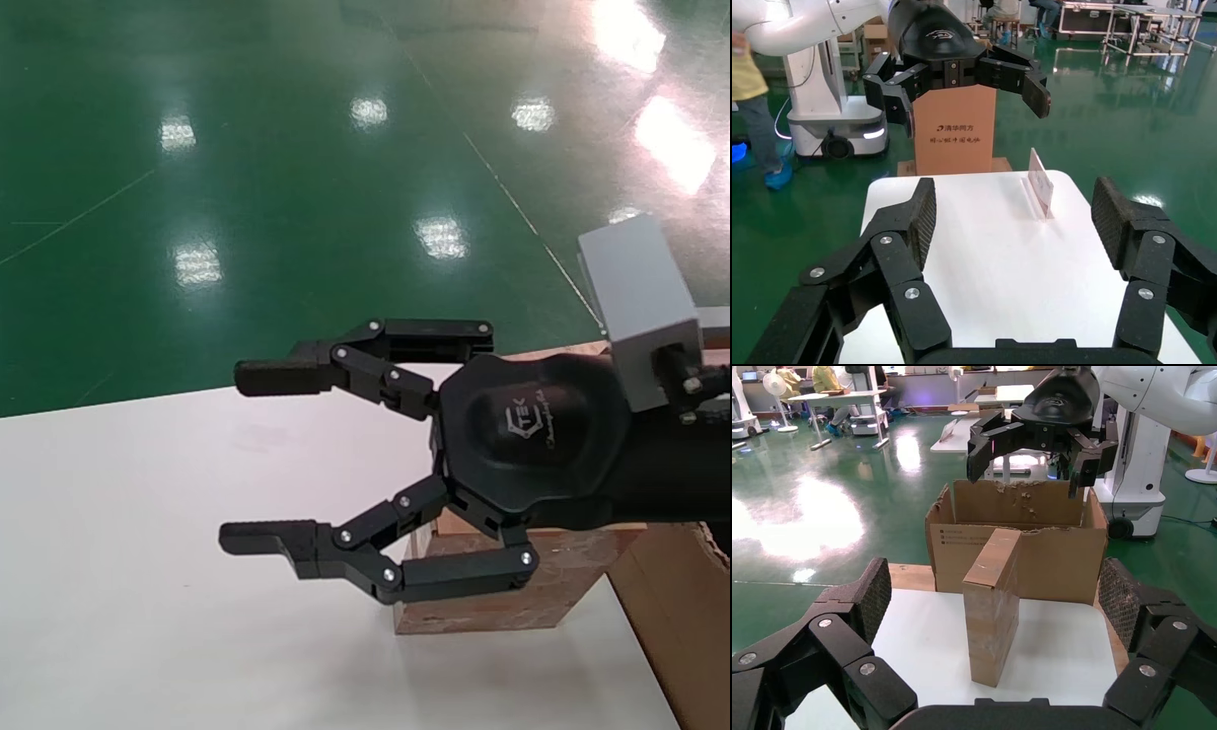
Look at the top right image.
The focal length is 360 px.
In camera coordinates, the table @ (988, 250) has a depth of 3 ft.
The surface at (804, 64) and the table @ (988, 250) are 9 ft apart.
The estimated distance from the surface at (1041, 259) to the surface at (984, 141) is 5 ft.
